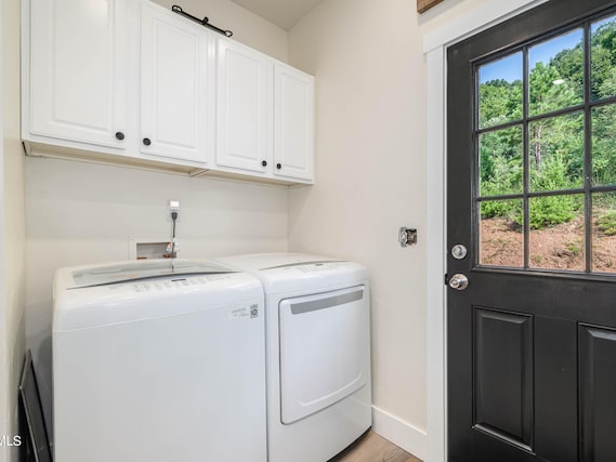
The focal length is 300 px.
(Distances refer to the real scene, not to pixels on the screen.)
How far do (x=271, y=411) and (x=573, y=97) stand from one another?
65.8 inches

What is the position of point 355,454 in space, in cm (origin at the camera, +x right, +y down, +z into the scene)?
(24, 114, 152)

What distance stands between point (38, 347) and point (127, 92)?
1.27 m

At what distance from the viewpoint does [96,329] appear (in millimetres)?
893

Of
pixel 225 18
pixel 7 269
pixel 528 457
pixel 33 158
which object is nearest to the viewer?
pixel 7 269

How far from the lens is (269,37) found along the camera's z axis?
2.25m

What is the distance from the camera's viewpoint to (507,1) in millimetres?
1176

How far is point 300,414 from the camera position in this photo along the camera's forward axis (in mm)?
1312

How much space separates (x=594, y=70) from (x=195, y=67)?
169cm

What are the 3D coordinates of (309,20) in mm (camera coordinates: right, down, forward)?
(10, -1525, 2158)

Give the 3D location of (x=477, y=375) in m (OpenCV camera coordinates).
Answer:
(0.74, 0.63, 1.29)

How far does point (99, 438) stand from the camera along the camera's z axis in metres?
0.90

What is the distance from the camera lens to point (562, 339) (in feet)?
3.51

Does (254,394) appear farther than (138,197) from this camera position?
No

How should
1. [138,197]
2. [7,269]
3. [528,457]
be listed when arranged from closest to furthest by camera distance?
[7,269] < [528,457] < [138,197]

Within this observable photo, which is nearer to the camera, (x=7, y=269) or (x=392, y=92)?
(x=7, y=269)

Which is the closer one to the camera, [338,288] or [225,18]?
[338,288]

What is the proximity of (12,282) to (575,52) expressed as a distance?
203 cm

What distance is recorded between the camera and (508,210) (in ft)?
4.03

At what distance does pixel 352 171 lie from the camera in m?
1.85

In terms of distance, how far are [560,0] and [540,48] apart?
0.15 m

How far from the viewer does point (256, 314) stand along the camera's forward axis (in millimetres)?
1220

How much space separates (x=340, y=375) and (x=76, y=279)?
120cm
